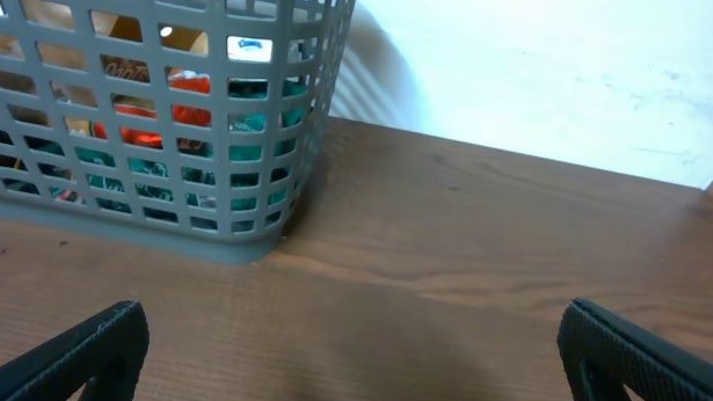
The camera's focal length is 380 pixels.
Q: From the camera, how far is the surface at x=707, y=262?
A: 44.6 centimeters
Q: In terms of distance to the camera, which is greater: the surface at x=682, y=138 or the surface at x=161, y=257?
A: The surface at x=682, y=138
Q: I need to know: is the surface at x=478, y=281 over 10 centimeters from the camera?
A: Yes
Q: Checking: how far is the surface at x=230, y=261 from my camera right now?
A: 32.4 centimeters
Q: Report the depth value at the surface at x=683, y=300.
A: 38.1 centimeters
Q: How far is the surface at x=205, y=223 located from the surface at x=683, y=300?
A: 46.7 centimeters
Q: Depth estimate for the surface at x=205, y=223, please.
A: 29.1 centimeters
